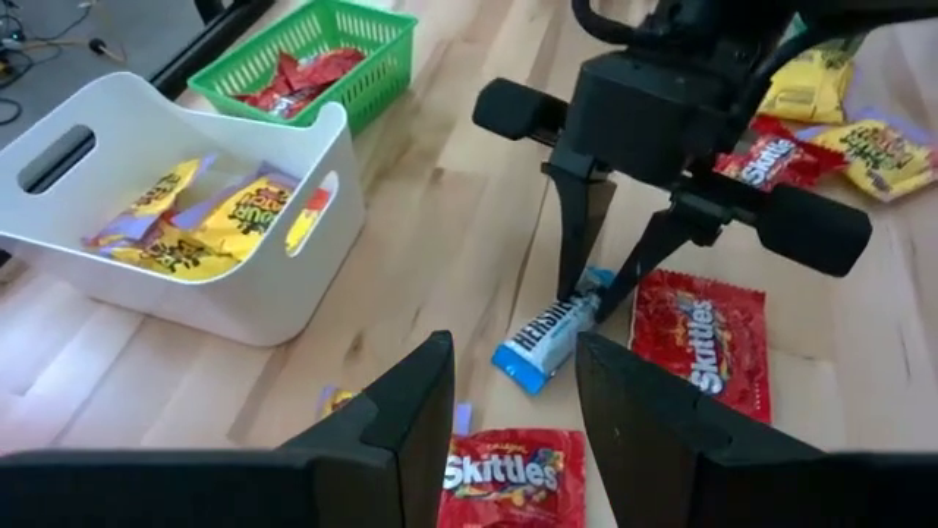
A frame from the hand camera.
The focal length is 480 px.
Which side of the gripper, right or left, faces toward the yellow packet at <806, 94> in the camera image?
A) right B) left

A

A hand reaching in from which edge of the photo is less likely to knock the yellow packet at <806, 94>, right or left?
A) left B) right

A

